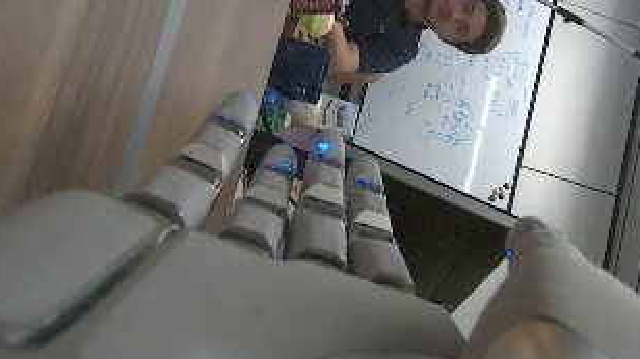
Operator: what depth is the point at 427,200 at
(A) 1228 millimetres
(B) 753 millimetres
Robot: (B) 753 millimetres
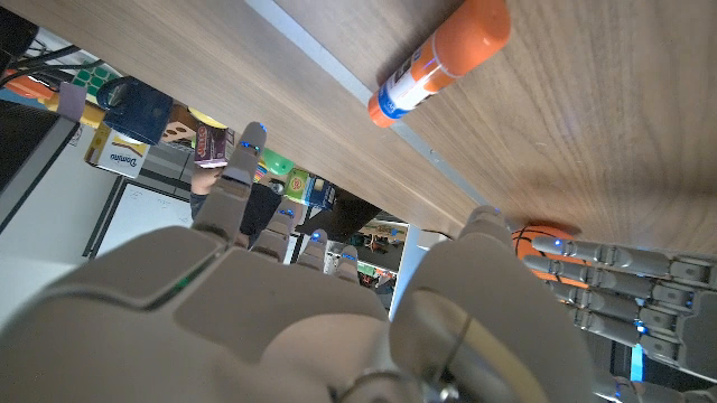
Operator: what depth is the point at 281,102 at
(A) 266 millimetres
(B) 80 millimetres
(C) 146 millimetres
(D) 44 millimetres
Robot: (A) 266 millimetres
